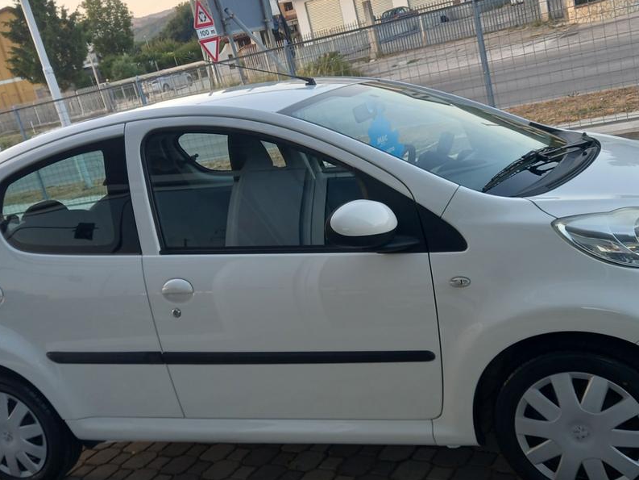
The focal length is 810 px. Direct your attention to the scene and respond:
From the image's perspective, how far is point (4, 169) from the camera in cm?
393

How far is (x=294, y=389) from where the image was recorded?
10.7 feet

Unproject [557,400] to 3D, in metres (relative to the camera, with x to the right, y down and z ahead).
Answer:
(0.85, 0.58, 2.84)

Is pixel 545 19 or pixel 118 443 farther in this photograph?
pixel 545 19

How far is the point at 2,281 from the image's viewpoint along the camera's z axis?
3.84 metres

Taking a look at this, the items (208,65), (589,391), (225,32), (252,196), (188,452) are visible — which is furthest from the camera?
(225,32)

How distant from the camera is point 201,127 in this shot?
3.44m

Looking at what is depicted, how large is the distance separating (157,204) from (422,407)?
1.40 metres

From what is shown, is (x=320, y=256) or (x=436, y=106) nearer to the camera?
(x=320, y=256)

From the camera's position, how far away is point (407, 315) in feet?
9.75

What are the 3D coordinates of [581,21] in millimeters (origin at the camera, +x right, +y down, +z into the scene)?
(2414, -2014, 7324)

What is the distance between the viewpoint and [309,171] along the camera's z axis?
322 cm

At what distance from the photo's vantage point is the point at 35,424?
401 cm

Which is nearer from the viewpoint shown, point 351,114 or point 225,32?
point 351,114

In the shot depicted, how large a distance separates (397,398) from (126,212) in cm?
141

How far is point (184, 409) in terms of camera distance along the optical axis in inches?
141

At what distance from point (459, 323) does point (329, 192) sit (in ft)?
2.40

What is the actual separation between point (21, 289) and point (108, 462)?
119cm

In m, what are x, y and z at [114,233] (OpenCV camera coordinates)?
(-0.88, -0.03, 3.56)

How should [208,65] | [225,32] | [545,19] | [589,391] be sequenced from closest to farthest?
[589,391] → [545,19] → [208,65] → [225,32]

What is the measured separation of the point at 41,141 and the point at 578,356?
2621mm

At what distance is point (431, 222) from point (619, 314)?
727mm

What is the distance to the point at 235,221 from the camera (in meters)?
3.33
